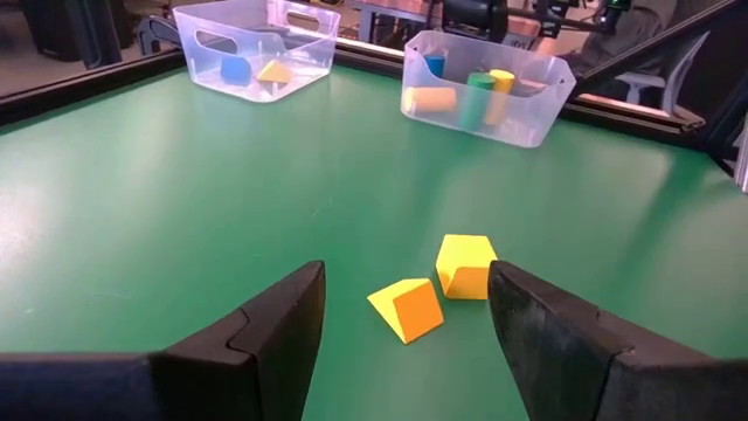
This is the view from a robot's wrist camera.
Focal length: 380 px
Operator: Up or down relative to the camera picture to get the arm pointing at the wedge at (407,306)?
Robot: down
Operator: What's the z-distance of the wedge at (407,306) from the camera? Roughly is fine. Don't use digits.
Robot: nine inches
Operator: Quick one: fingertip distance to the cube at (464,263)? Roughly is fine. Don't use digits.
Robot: five inches
